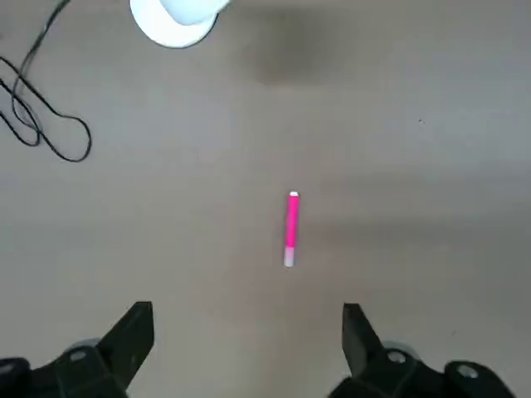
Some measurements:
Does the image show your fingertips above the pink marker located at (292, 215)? no
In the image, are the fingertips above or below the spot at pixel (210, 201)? below
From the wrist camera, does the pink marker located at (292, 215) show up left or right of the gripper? right
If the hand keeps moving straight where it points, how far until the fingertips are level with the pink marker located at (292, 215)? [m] 0.403
